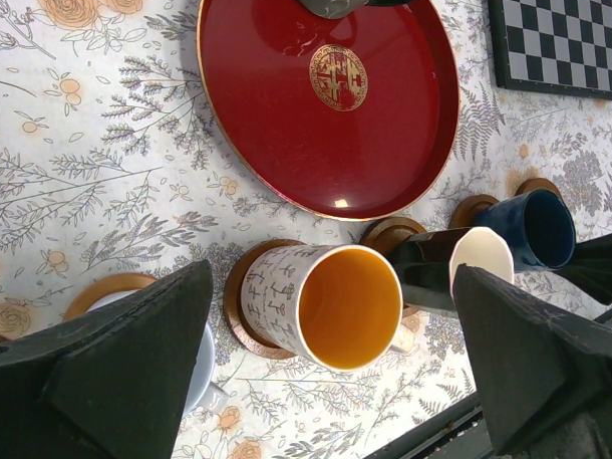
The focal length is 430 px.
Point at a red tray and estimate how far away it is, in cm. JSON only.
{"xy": [333, 91], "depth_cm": 44.4}
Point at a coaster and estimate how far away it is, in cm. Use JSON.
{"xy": [257, 343], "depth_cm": 38.2}
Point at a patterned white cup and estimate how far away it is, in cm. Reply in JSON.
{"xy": [321, 295], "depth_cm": 38.5}
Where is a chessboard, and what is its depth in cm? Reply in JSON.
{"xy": [552, 12], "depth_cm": 62.3}
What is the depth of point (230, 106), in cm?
38.4
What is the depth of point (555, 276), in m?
0.630
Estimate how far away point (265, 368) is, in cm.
39.6
